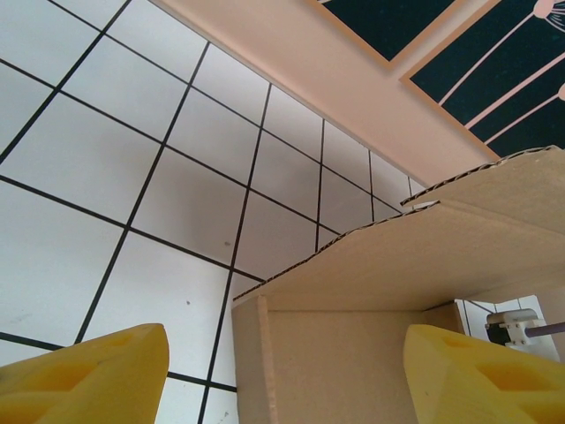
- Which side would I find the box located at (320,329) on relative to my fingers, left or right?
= right
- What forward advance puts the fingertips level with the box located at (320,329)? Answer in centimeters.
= 19.7
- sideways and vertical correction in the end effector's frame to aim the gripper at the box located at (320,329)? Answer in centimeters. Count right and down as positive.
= 3.8, 19.0
